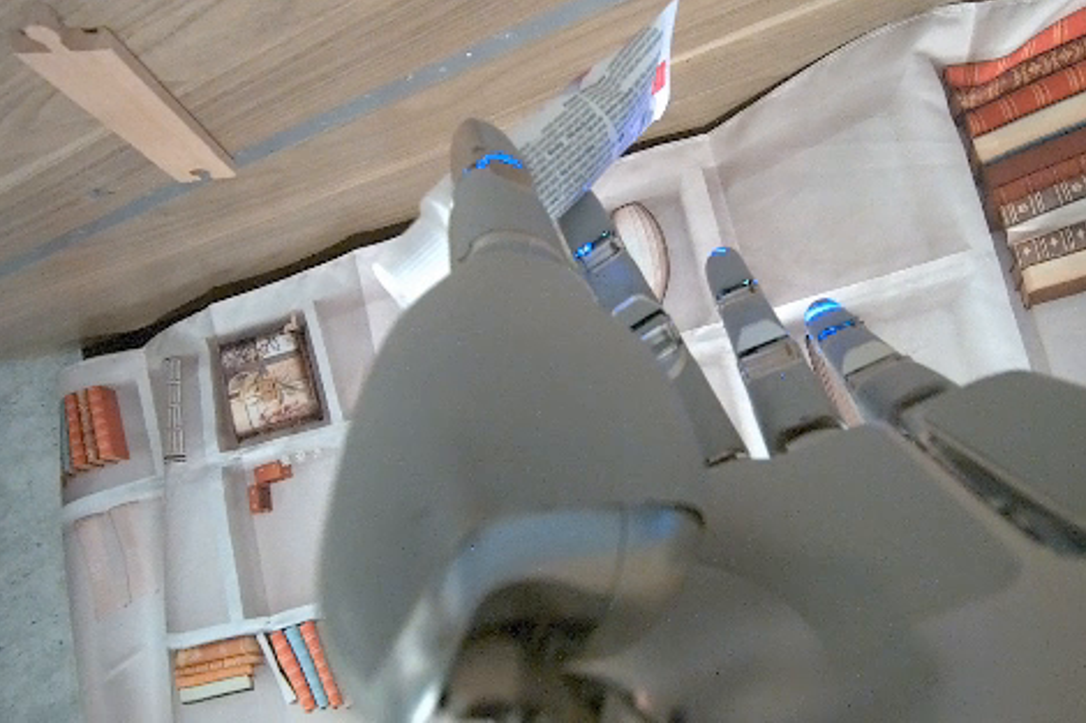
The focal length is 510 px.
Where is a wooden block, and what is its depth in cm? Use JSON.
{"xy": [75, 56], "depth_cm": 25.1}
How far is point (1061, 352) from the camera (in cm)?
42.0
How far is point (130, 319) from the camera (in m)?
0.74
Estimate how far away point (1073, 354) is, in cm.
41.8
